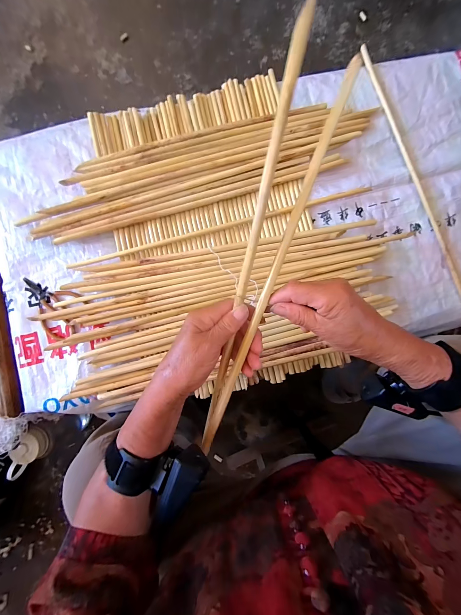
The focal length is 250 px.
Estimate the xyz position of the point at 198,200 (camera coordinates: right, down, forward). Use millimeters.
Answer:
(-51, -172, 408)

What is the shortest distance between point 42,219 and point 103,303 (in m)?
0.17

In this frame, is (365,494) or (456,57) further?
(456,57)

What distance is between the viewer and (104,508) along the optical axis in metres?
0.23

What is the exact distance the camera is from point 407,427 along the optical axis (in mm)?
340

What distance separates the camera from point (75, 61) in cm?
72.0

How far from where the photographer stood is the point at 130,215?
15.75 inches

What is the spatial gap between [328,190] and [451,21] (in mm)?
853

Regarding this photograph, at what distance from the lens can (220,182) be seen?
0.40m

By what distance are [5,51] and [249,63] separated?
2.239ft

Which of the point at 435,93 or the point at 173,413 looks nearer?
the point at 173,413

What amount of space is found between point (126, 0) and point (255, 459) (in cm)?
131.0

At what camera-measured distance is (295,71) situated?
0.19 metres

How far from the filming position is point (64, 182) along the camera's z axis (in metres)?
0.40

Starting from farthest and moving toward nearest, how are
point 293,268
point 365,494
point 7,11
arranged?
1. point 7,11
2. point 293,268
3. point 365,494

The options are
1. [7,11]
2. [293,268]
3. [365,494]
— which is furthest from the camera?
[7,11]

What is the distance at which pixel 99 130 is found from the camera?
0.41m

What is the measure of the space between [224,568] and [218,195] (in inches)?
17.29

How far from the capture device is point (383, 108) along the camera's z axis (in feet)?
1.39

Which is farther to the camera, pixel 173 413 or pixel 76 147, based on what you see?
pixel 76 147

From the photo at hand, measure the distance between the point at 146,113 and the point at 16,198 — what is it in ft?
0.83

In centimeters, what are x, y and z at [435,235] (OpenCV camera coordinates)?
(33.6, -11.9, 41.6)

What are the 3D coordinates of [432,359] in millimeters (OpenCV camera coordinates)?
(191, 49, 239)
